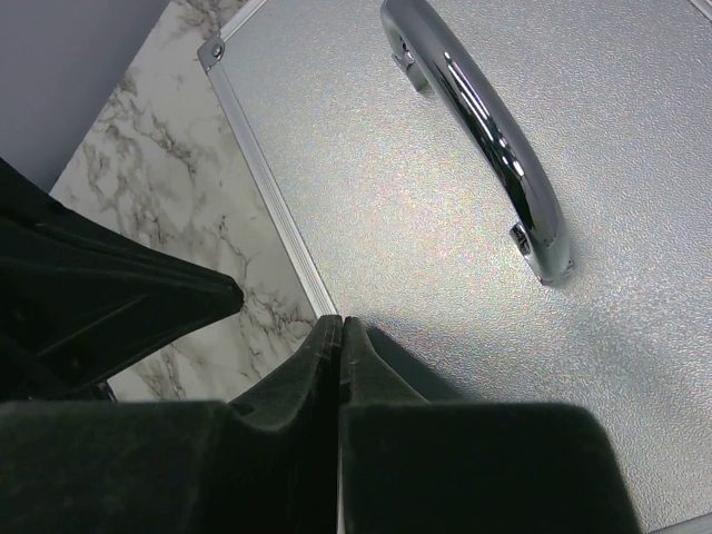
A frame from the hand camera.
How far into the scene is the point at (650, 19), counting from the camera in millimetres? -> 123
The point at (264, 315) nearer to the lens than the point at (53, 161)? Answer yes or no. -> yes
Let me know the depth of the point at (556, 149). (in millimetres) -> 132
